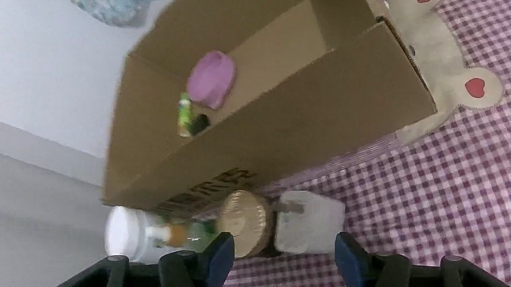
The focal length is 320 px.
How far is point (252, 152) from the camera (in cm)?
22.4
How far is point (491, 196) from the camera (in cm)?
17.0
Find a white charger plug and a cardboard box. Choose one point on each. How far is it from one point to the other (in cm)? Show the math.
White charger plug: pixel (309, 224), depth ≈ 19.9 cm
Cardboard box: pixel (287, 137), depth ≈ 21.1 cm
Difference across the image ≈ 5.8 cm
Depth difference = 21.1 - 19.9 = 1.2 cm
Distance = √(difference across the image² + depth difference²) = √(5.8² + 1.2²) = 5.9 cm
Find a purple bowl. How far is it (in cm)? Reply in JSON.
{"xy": [212, 83], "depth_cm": 37.5}
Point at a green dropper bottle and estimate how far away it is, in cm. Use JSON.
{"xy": [186, 234], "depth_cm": 24.9}
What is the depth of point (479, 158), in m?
0.180
